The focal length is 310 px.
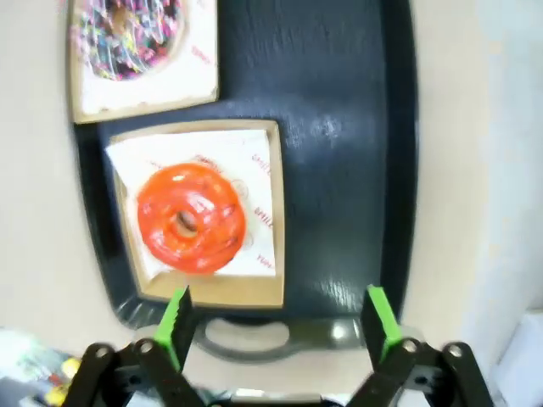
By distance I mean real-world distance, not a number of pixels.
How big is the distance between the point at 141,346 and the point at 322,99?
203mm

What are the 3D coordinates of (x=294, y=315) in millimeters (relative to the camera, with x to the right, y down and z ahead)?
(22, 103, 286)

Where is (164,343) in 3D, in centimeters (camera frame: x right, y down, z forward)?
(-3.9, 4.9, 10.0)

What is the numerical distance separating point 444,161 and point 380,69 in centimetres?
9.3

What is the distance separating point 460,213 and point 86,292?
0.417 meters

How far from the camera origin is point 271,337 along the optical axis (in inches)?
11.44

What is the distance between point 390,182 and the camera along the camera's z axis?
234 mm

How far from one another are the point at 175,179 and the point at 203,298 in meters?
0.106

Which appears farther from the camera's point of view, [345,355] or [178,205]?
[345,355]

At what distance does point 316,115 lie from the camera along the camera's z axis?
0.228 m

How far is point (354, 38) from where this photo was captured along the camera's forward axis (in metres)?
0.205

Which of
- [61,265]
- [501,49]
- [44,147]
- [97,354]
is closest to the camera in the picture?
[97,354]

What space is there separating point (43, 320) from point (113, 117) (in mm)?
365

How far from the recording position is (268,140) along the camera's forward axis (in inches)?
8.59

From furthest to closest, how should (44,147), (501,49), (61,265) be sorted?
(61,265) → (44,147) → (501,49)

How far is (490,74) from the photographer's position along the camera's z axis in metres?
0.200

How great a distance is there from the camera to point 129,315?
0.296m

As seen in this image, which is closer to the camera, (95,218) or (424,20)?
(424,20)

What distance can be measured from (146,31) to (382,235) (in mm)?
246

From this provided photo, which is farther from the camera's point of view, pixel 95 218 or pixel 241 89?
pixel 95 218

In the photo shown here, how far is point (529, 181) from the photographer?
0.221 m

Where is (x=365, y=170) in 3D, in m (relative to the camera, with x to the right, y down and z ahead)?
(0.074, -0.031, 0.236)

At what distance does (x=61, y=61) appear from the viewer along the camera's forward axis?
23.8 cm
